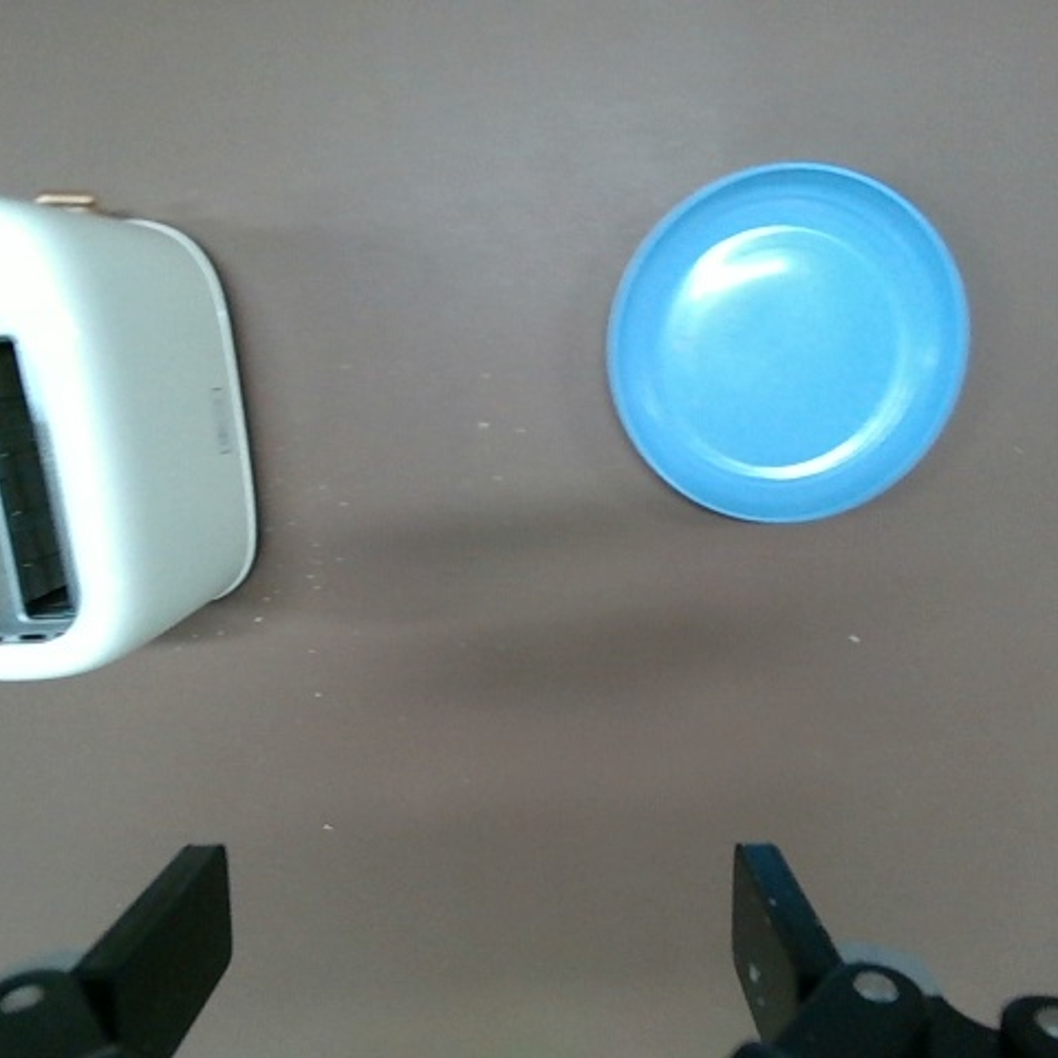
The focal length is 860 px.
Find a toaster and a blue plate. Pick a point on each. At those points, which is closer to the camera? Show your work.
Toaster: pixel (69, 329), depth ~ 36.6 cm
Blue plate: pixel (787, 320), depth ~ 49.4 cm
Comparison: 36.6 < 49.4
Answer: toaster
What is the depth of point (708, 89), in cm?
47.4
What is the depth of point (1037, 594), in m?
0.530
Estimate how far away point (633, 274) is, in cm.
48.2
